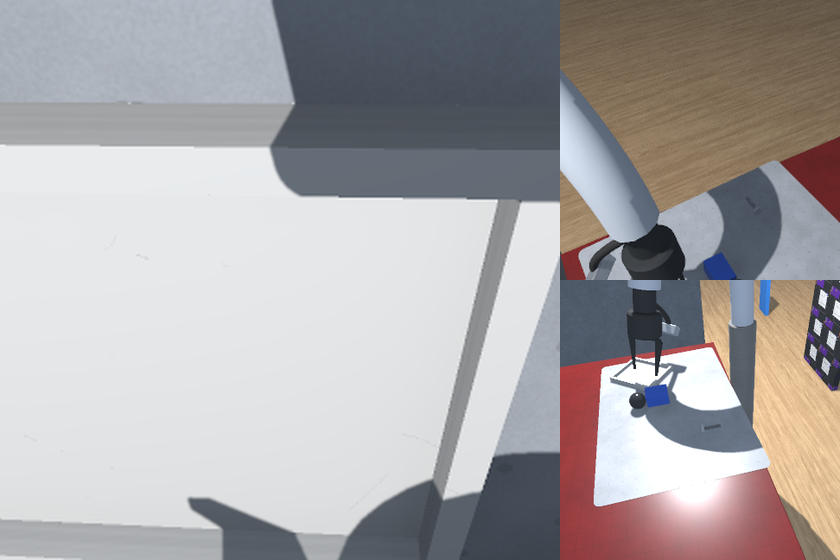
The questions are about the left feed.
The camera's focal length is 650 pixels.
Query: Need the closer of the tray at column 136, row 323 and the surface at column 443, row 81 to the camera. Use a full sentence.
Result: Of the tray at column 136, row 323 and the surface at column 443, row 81, the shallower in depth is the surface at column 443, row 81.
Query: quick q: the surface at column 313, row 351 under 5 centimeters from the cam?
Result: No
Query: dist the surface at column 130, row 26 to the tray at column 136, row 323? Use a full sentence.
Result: The distance of the surface at column 130, row 26 from the tray at column 136, row 323 is about 4.8 centimeters.
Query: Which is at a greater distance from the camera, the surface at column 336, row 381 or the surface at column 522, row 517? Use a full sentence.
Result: Seen from the camera, of the surface at column 336, row 381 and the surface at column 522, row 517 the further one is the surface at column 522, row 517.
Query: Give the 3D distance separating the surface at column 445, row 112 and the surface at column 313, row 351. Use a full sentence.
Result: As the crow flies, the surface at column 445, row 112 to the surface at column 313, row 351 is 4.6 centimeters.
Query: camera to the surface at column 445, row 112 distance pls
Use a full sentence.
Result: Measured from the camera, the surface at column 445, row 112 is 8.3 centimeters away.
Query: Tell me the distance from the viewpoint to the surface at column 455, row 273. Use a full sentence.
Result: The z-distance from the camera to the surface at column 455, row 273 is 9.8 centimeters.
